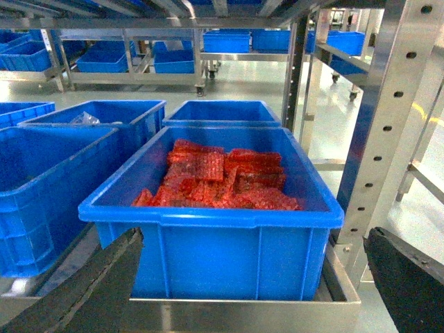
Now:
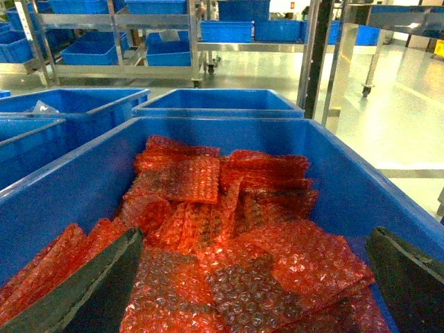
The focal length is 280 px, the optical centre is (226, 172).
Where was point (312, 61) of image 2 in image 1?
[291, 81]
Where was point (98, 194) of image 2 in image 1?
[152, 175]
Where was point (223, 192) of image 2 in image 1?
[226, 175]
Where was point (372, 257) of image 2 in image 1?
on the gripper
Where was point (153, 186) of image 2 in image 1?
[182, 172]
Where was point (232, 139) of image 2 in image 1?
[231, 142]
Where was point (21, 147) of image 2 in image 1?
[98, 148]
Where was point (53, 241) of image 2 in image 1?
[137, 197]
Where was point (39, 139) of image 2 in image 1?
[105, 142]
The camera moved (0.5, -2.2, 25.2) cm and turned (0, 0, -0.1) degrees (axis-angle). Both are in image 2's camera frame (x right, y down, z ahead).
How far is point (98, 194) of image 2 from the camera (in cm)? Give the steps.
Match in image 1: (152, 175)
Lens distortion: small
With the camera's turn undone = (152, 175) rotated by (0, 0, 0.1) degrees = (152, 175)
Disparity in x = 152 − 98 = 54 px
Pixels from centre = 152 − 226 = -74 px
Depth = (focal length × move right − pixels from centre × move ahead) ÷ disparity = (280 × 0.5 − (-74) × 25.2) ÷ 54 = (140 − (-1864.8)) ÷ 54 = 2004.8 ÷ 54 = 37.1 cm
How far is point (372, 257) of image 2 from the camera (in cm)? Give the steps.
Match in image 1: it moves with the camera, so can't triangulate
Estimated depth ≈ 9.8 cm
